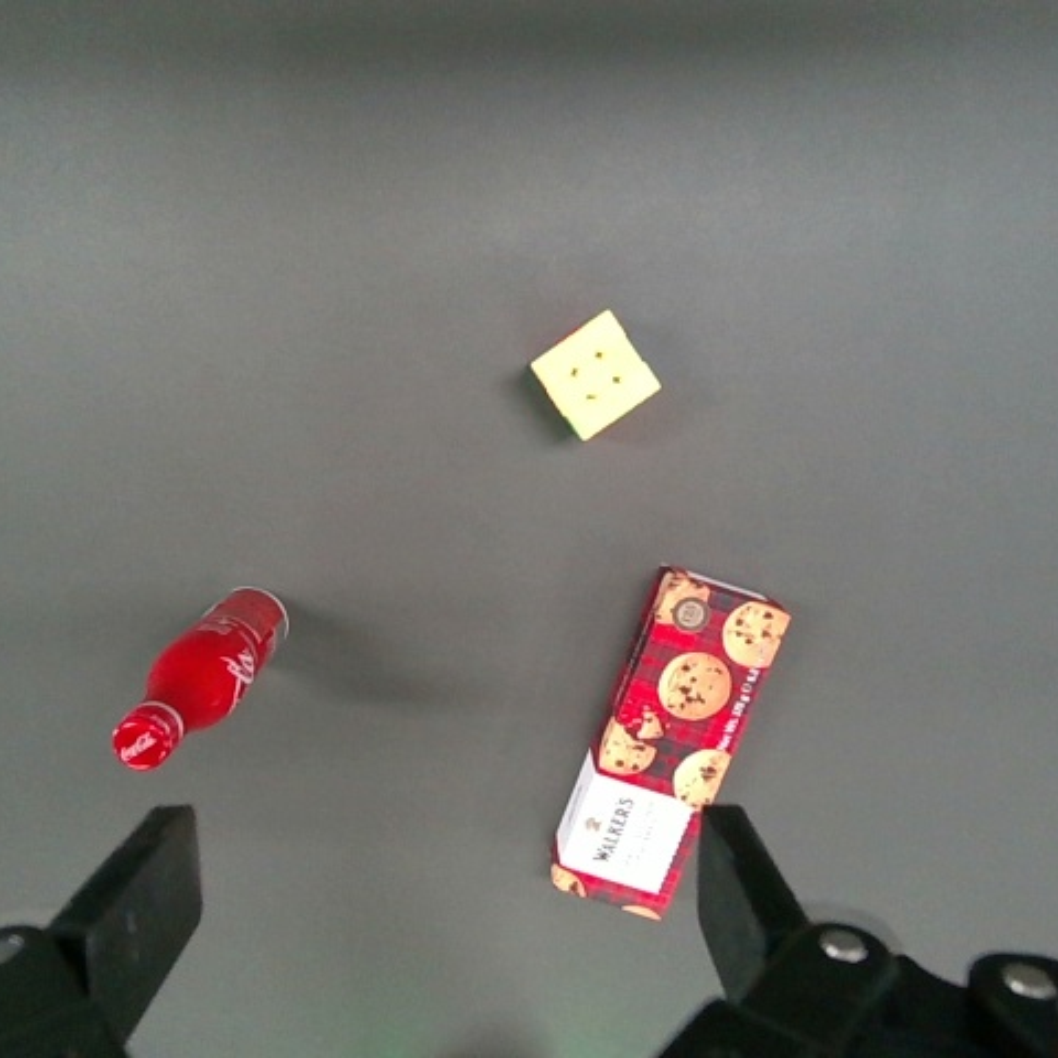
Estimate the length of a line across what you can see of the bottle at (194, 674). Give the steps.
Physical size ≈ 5.2 cm
Opposite edges: (167, 648), (231, 711)
Size in pixels = √((231 − 167)² + (711 − 648)²) = 90 px
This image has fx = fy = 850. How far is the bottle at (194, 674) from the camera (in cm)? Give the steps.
Depth = focal length × physical size ÷ size in pixels = 850 × 5.2 ÷ 90 = 49.1 cm
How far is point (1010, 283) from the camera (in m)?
0.55
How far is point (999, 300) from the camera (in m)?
0.55
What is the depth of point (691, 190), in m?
0.54
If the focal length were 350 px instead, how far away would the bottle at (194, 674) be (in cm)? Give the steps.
Depth = focal length × physical size ÷ size in pixels = 350 × 5.2 ÷ 90 = 20.2 cm
